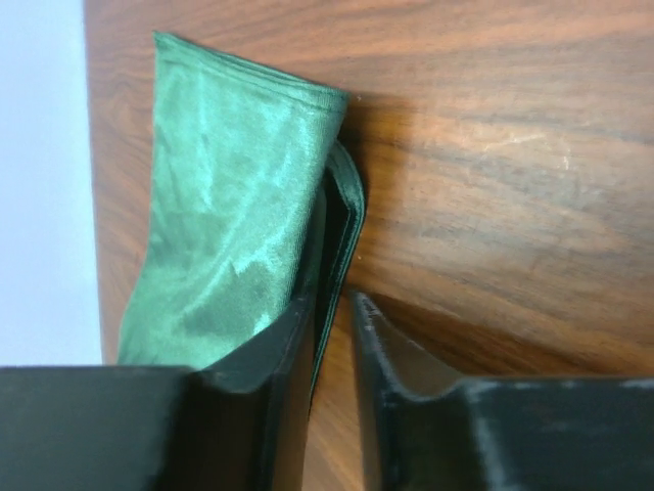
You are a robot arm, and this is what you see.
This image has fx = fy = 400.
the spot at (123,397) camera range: 3.3 cm
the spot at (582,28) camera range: 8.8 cm
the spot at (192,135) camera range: 24.8 cm
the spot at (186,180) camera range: 26.3 cm
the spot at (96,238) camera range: 58.0 cm
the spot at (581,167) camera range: 9.1 cm
